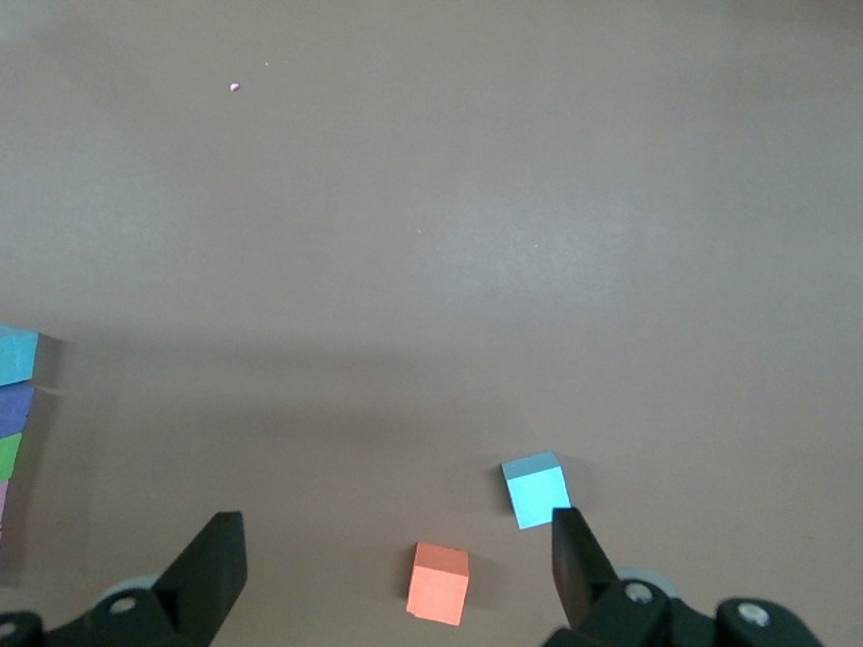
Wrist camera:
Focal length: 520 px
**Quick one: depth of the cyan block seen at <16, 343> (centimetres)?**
59 centimetres

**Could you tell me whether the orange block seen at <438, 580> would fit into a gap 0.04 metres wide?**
no

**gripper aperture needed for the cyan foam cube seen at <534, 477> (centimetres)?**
6 centimetres

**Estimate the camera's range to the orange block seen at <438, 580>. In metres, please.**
0.58 metres

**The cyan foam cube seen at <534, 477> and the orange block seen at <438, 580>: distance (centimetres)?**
16 centimetres

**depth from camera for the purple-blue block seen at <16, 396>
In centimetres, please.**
61 centimetres

